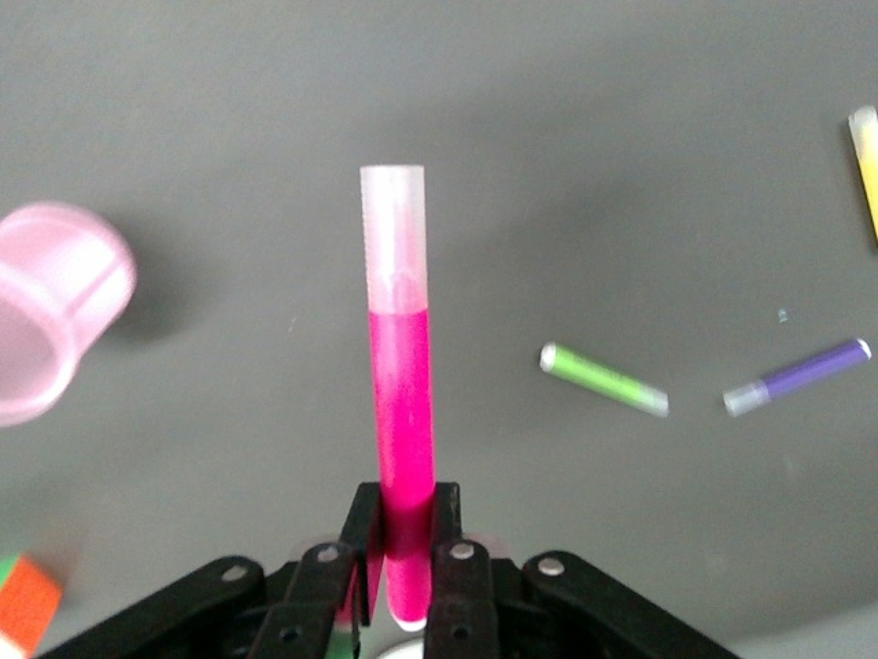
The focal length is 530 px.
<question>Would turning the camera right swing it away from or toward the pink cup? Format: JSON</question>
<answer>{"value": "away from"}</answer>
<question>Would turning the camera right reduce the error in centring the pink cup? Format: JSON</question>
<answer>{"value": "no"}</answer>
